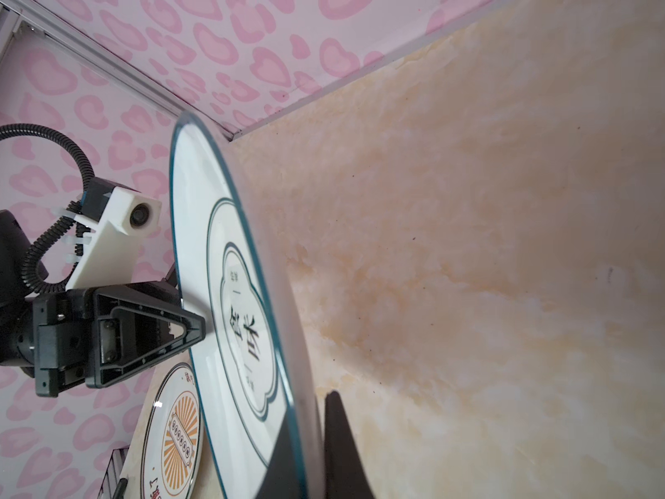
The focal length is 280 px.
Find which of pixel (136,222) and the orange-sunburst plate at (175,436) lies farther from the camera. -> orange-sunburst plate at (175,436)
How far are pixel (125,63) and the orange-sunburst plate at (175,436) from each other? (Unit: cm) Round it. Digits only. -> 65
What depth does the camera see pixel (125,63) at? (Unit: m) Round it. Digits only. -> 0.53
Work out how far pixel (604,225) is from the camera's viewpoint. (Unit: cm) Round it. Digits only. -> 17
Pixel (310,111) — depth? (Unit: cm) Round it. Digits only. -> 43
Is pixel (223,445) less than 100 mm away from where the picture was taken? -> No.
